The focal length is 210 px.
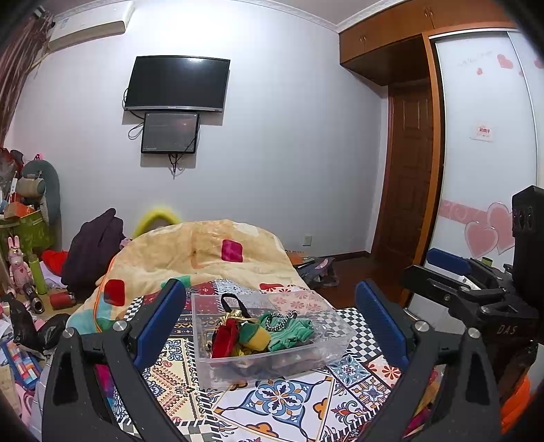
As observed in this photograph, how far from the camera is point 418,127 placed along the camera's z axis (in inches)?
62.48

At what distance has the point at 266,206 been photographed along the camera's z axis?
1.746 meters

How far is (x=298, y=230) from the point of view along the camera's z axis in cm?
192.6

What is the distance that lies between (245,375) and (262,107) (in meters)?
1.686

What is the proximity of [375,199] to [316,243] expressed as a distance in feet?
2.892

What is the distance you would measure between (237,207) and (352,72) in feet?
5.946

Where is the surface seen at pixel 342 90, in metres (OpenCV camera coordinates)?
(0.695, -1.282, 1.725)

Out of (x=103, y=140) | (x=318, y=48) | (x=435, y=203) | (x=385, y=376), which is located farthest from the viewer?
(x=318, y=48)

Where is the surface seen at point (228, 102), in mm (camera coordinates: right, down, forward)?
(-323, -889, 1406)

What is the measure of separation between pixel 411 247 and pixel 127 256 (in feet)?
7.164

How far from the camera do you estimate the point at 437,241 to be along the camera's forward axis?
1.009 metres

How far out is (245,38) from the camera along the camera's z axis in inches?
50.21

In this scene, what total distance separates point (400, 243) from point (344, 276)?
2.273 ft

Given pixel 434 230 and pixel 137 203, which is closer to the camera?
pixel 434 230

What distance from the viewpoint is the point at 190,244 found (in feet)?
2.464

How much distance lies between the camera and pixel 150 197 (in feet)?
4.518

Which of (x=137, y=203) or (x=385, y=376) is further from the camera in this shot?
(x=137, y=203)

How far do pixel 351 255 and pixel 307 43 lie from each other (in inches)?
89.63

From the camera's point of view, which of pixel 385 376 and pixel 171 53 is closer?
pixel 385 376

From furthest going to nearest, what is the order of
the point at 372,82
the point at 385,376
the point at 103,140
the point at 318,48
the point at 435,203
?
the point at 372,82, the point at 318,48, the point at 103,140, the point at 435,203, the point at 385,376

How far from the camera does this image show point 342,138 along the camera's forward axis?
1.854 m

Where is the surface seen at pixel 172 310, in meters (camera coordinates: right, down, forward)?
(-0.051, 0.046, 0.094)

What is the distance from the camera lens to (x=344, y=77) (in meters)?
1.696
